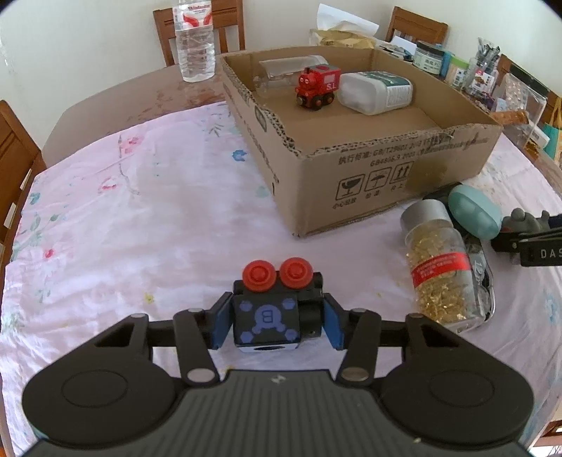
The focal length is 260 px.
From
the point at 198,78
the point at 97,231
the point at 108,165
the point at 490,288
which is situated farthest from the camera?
the point at 198,78

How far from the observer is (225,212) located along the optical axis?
0.205 metres

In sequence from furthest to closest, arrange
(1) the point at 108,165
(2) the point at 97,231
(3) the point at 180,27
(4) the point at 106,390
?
(3) the point at 180,27 > (1) the point at 108,165 > (2) the point at 97,231 > (4) the point at 106,390

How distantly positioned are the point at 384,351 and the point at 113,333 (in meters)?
0.147

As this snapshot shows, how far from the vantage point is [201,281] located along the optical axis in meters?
0.169

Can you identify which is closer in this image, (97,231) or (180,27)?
(97,231)

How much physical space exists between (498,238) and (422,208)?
9.7 centimetres

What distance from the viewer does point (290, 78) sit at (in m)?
0.283

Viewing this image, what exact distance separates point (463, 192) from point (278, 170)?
16.1 centimetres

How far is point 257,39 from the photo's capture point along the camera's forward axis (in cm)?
99.8

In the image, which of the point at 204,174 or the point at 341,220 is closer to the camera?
the point at 341,220

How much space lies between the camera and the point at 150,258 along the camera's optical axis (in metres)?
0.178

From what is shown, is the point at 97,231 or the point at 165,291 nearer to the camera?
the point at 165,291

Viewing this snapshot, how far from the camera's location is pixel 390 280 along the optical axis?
17.3cm

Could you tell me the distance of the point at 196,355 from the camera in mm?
68

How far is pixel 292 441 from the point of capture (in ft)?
0.128

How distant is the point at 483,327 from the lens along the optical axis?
0.475ft

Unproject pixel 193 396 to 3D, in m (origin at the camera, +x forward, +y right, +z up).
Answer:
(0.050, -0.020, -0.037)

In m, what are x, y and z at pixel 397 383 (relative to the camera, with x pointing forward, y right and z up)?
(0.052, 0.029, -0.036)

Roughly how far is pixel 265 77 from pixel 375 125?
0.145m

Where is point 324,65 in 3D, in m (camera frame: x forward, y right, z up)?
(0.260, 0.055, 0.203)

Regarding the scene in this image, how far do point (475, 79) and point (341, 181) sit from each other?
1.874 ft

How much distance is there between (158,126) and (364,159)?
10.34 inches
